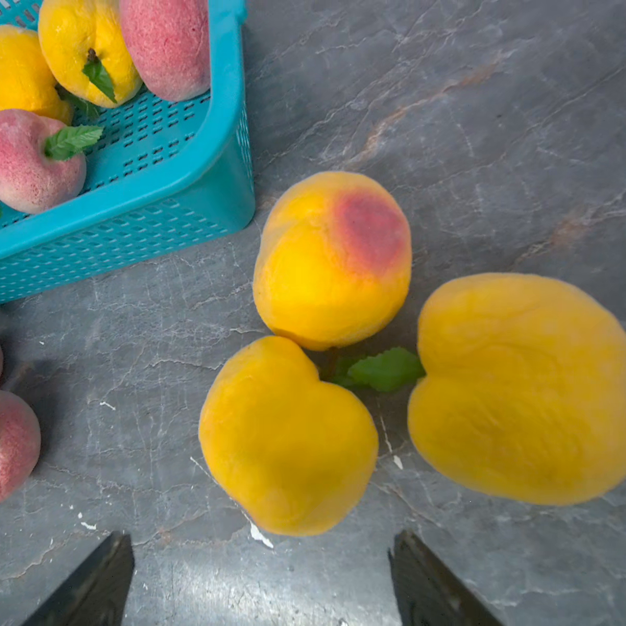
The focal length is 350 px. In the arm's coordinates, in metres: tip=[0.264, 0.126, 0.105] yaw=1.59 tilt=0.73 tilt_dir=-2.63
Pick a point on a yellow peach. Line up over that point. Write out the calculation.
Yellow peach: at (285, 434)
Spot straight below the gripper: (308, 473)
Offset right in the image ≈ -0.009 m
Offset up in the image ≈ 0.013 m
Image right, in the arm's axes = (cos(yaw), sin(yaw)) = (cos(1.59), sin(1.59)) = (-0.019, 1.000)
Image up, in the arm's axes = (-sin(yaw), cos(yaw)) = (-1.000, -0.019)
Move = offset right × image right + offset up × image up = -0.009 × (-0.019, 1.000) + 0.013 × (-1.000, -0.019) = (-0.013, -0.009) m
Target = tip + move = (0.264, 0.126) + (-0.013, -0.009) = (0.251, 0.117) m
Distance to move = √((-0.013)² + (-0.009)²) = 0.016 m
Already lined up (within 0.02 m)? 0.016 < 0.02, so yes
